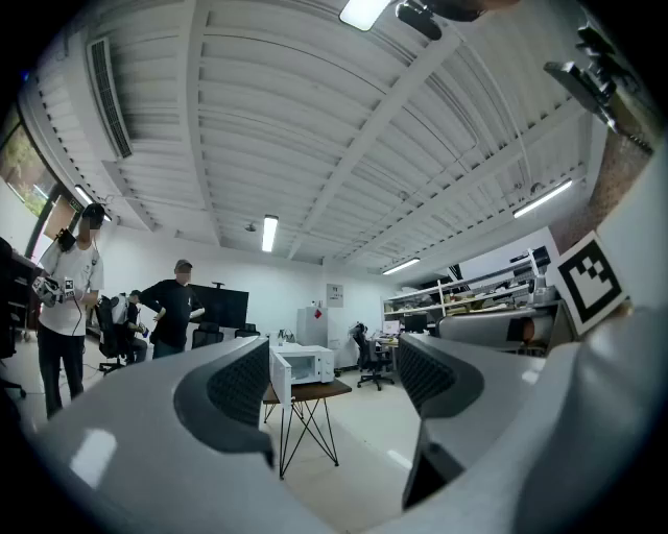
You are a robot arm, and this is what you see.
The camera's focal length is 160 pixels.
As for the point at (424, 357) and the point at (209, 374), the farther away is the point at (424, 357).
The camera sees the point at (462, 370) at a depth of 3.9 cm.
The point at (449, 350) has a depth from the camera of 5.3 cm.
